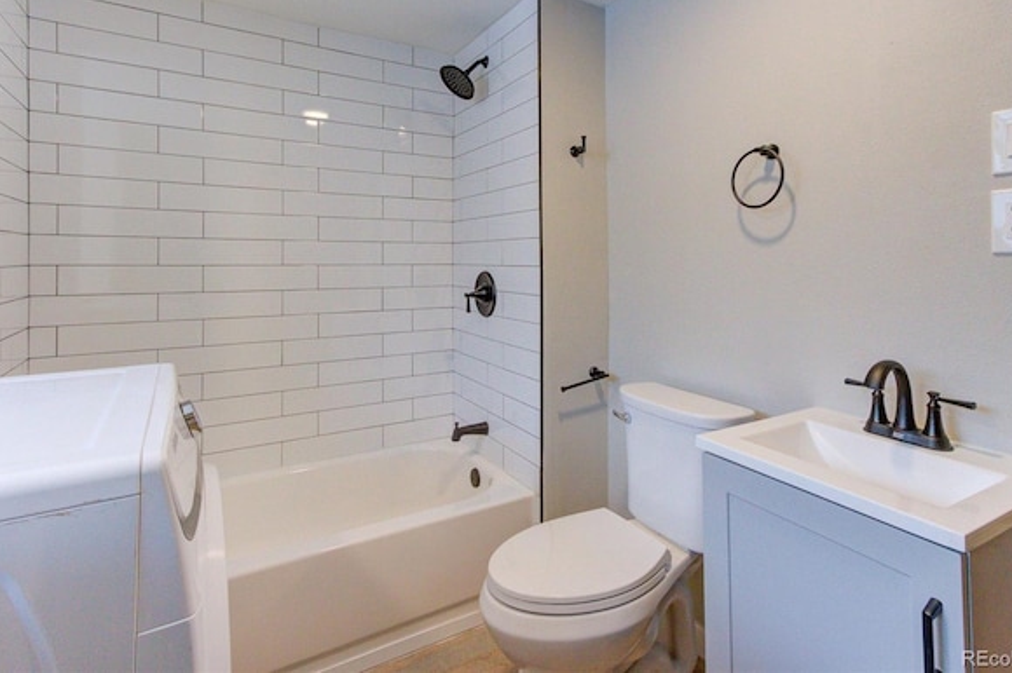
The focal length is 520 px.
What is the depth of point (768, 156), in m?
1.468
